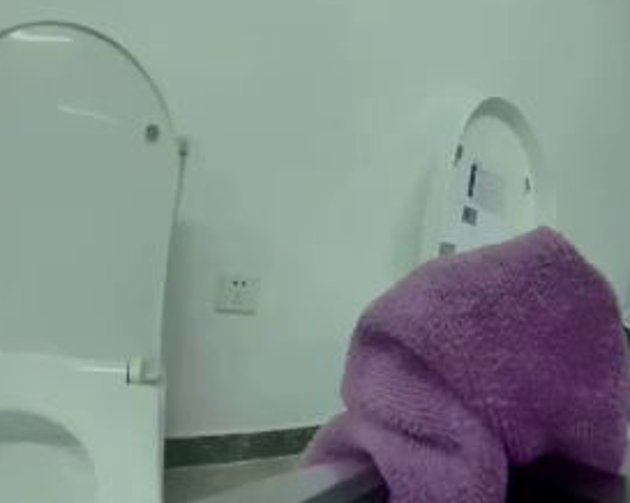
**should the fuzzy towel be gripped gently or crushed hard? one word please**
gently

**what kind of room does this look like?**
a bathroom or toilet room

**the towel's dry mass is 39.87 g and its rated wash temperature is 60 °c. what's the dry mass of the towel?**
the towel's dry mass is 39.87 g.

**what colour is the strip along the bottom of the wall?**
dark grey-green

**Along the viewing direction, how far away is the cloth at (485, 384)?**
7.7 cm.

